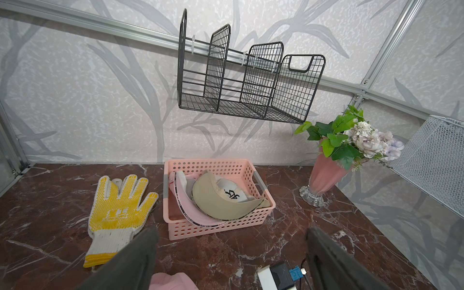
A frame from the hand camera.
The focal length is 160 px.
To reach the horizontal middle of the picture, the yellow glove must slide right.
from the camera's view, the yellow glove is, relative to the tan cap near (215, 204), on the left.
